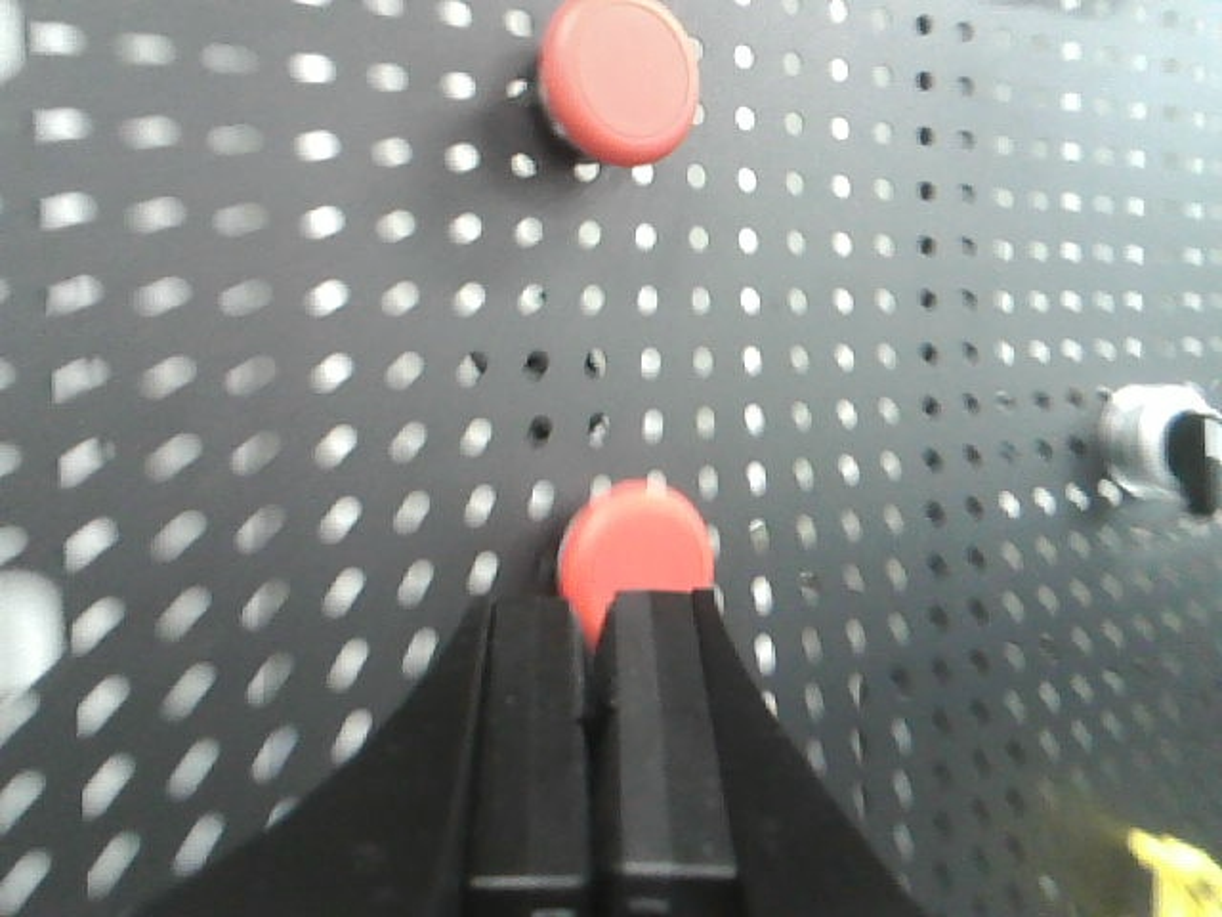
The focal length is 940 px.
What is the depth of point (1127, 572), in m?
0.33
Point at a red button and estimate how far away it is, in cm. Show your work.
Pixel: (634, 545)
Edge pixels: (560, 587), (700, 515)
Size in the image = sqrt((700 - 560)**2 + (587 - 515)**2) = 157 px
Physical size ~ 3.7 cm
Distance = focal length * physical size / size in the image = 940 * 3.7 / 157 = 22.2 cm
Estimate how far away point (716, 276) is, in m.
0.24
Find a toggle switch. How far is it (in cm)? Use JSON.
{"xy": [1169, 446], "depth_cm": 30.8}
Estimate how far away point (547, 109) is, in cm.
21.0
